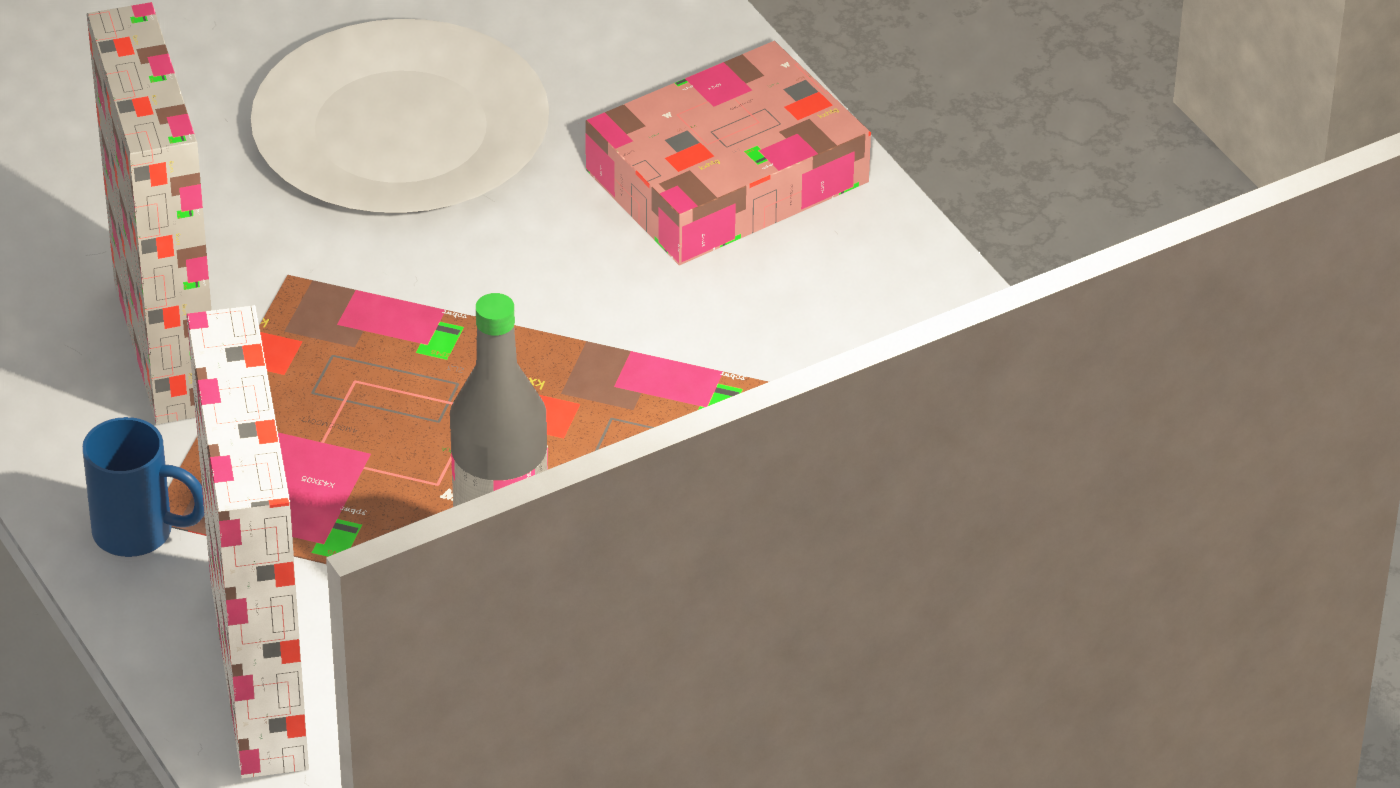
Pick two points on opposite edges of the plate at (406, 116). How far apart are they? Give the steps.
True size ≈ 26.5 cm
Edge pixels: (251, 116), (548, 116)
Size in the image = 548 - 251 = 297 px
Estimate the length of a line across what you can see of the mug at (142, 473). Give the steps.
True size ≈ 11.0 cm
Edge pixels: (136, 418), (151, 551)
Size in the image = √((151 - 136)² + (551 - 418)²) = 134 px
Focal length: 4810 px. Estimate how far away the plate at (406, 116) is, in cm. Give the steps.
Depth = focal length × true size / size in the image = 4810 × 26.5 / 297 = 429.2 cm
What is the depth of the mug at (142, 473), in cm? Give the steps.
Depth = focal length × true size / size in the image = 4810 × 11.0 / 134 = 394.9 cm
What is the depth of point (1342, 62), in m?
5.203
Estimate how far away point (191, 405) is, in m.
4.016
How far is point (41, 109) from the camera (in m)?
4.314
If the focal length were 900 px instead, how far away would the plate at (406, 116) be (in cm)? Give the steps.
Depth = focal length × true size / size in the image = 900 × 26.5 / 297 = 80.3 cm
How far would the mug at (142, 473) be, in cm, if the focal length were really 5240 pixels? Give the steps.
Depth = focal length × true size / size in the image = 5240 × 11.0 / 134 = 430.1 cm
